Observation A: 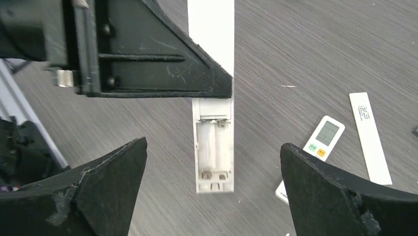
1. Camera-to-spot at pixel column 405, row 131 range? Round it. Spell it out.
thirty-six centimetres
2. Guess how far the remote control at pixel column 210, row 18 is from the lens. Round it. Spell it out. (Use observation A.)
fifteen centimetres
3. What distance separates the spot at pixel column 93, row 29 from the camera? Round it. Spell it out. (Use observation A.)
thirteen centimetres
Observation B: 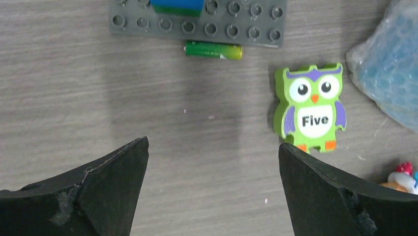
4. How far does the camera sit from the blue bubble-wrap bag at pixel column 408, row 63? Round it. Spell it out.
fifteen centimetres
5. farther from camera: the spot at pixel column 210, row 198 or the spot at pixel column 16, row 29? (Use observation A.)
the spot at pixel column 210, row 198
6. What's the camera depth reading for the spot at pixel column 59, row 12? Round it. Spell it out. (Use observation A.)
thirteen centimetres
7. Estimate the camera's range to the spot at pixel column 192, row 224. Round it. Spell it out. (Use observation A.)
thirty-six centimetres
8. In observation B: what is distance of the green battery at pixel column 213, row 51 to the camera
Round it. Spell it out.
eighteen centimetres
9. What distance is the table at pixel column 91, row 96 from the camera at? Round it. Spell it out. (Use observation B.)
nineteen centimetres
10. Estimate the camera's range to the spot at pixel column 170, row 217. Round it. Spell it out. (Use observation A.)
thirty-six centimetres
